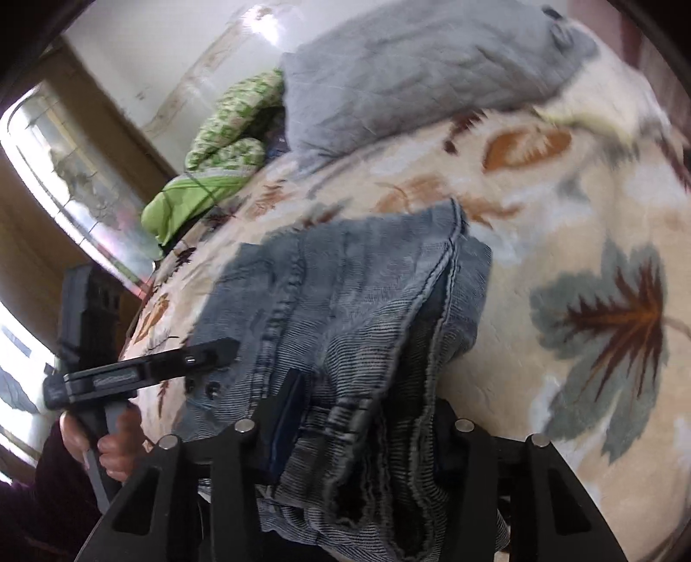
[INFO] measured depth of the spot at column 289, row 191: 18.8 in
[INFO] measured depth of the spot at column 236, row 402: 5.6 in
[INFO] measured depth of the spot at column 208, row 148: 21.9 in
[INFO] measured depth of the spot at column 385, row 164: 13.9 in
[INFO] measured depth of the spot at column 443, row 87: 11.5 in
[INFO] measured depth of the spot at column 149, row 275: 36.3 in
